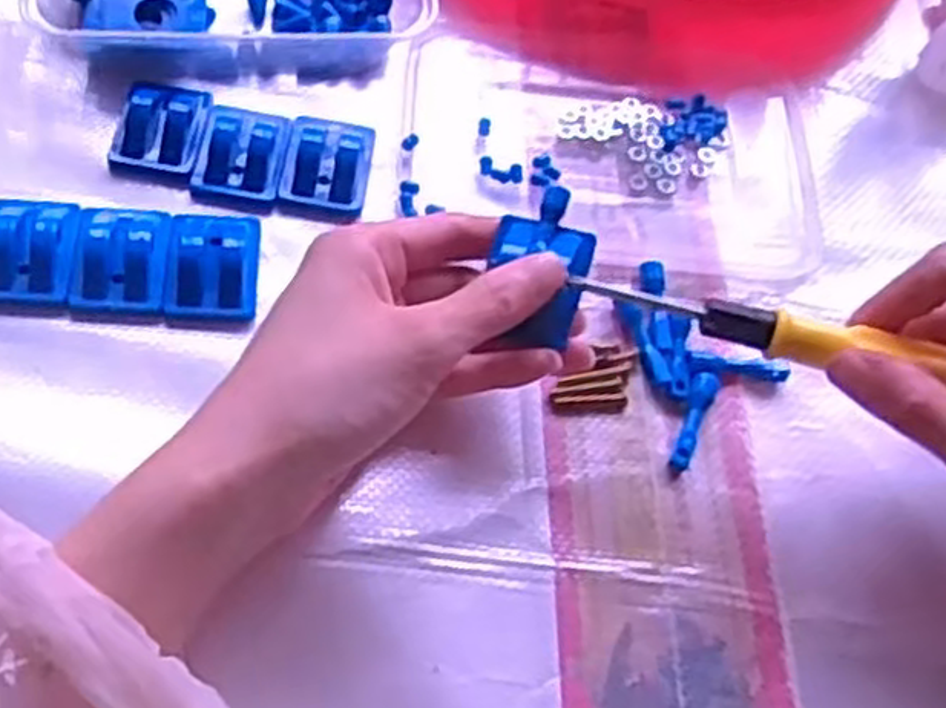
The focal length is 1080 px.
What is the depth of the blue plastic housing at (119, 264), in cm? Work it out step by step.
Edge pixels: (119, 209), (119, 320)
True span ≈ 4.1 cm
Span in pixels = 320 - 209 = 111 px
Depth = focal length × true span / span in pixels = 1080 × 4.1 / 111 = 39.9 cm
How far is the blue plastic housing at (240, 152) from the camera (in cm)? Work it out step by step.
Edge pixels: (249, 111), (229, 206)
True span ≈ 3.9 cm
Span in pixels = √((249 - 229)² + (206 - 111)²) = 97 px
Depth = focal length × true span / span in pixels = 1080 × 3.9 / 97 = 43.4 cm
